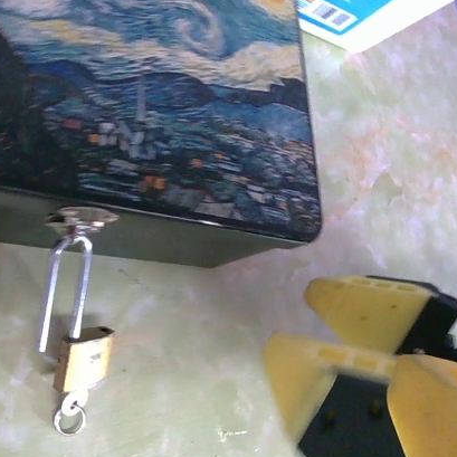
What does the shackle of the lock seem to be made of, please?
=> Shiny, silvery metal
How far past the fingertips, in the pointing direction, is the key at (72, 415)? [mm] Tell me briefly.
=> Roughly 73 mm.
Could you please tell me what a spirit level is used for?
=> A spirit level is used to check whether a surface is perfectly horizontal or vertical.
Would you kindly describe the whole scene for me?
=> A dark box with a painting of a swirling sky over a village on its lid sits on a pale, marbled green and pink surface. A padlock with a key and a small ring hangs from the latch at its front. Yellow and black gripper fingers are at the lower right, and part of a blue and white package with a barcode is at the top.
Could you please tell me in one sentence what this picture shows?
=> A padlock with a key in it hangs from the latch of a box with a swirling painted scene on its lid, with yellow and black gripper fingers nearby.
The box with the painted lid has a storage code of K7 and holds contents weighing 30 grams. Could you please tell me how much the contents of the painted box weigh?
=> 30 grams
